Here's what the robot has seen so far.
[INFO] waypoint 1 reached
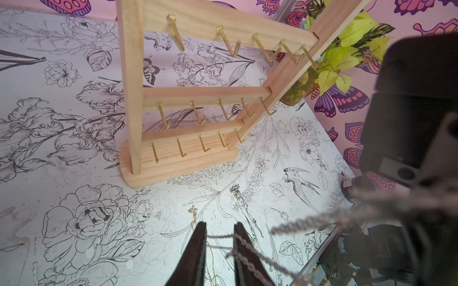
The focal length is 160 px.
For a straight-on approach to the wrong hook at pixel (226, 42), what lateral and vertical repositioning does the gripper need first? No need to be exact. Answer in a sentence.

0 centimetres right and 10 centimetres up should do it.

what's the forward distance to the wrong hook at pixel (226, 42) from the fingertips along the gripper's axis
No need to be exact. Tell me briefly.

Around 9 centimetres to go.

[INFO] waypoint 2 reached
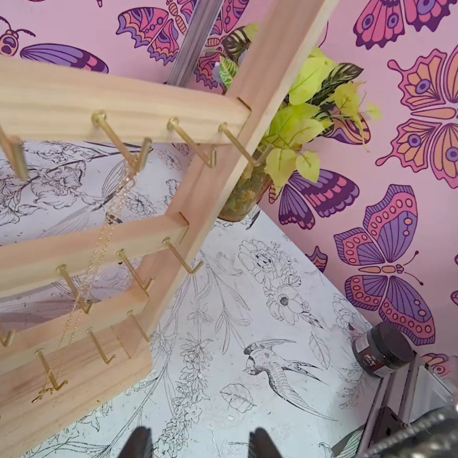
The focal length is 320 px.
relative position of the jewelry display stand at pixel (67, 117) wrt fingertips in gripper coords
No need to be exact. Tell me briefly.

Should be 5 centimetres left, 8 centimetres up and 7 centimetres forward.

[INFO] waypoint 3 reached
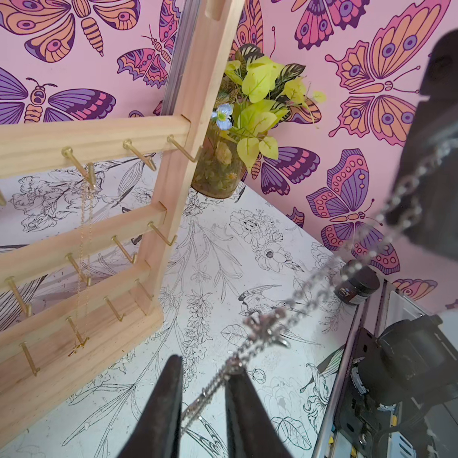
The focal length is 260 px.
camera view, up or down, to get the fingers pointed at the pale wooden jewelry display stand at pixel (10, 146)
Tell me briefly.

Up, in its own frame.

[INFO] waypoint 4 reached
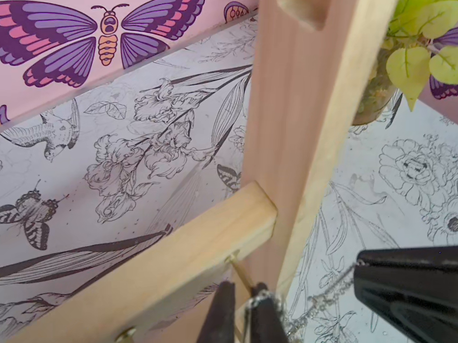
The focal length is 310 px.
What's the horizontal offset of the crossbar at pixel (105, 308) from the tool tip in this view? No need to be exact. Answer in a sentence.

My estimate is 4 centimetres left.

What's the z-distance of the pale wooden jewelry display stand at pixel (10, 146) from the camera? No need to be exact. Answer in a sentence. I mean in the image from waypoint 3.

It's roughly 13 centimetres from the lens.

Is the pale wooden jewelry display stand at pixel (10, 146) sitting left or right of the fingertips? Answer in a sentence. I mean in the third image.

For the pale wooden jewelry display stand at pixel (10, 146), it's left.

